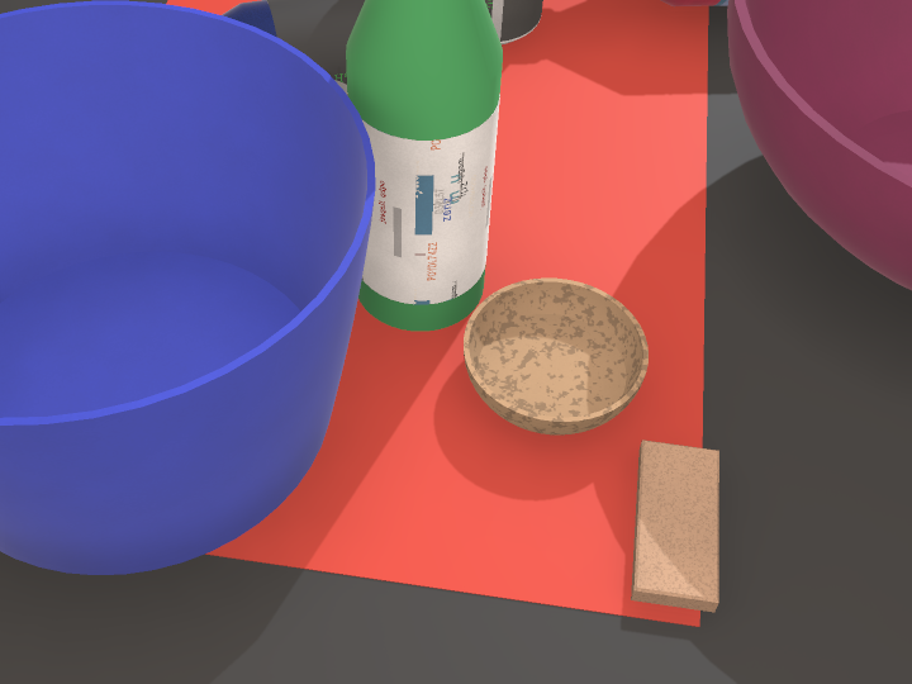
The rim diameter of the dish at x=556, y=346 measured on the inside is 61mm.
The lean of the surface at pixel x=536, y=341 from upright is 90°.
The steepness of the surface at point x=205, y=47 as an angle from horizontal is 84°.
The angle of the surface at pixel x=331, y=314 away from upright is 6°.
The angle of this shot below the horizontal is 50°.
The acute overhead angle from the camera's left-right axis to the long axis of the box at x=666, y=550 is 82°.
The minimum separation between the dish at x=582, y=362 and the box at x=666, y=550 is 12mm.
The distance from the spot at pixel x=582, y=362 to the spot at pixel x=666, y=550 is 81mm.
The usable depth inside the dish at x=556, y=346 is 13mm.
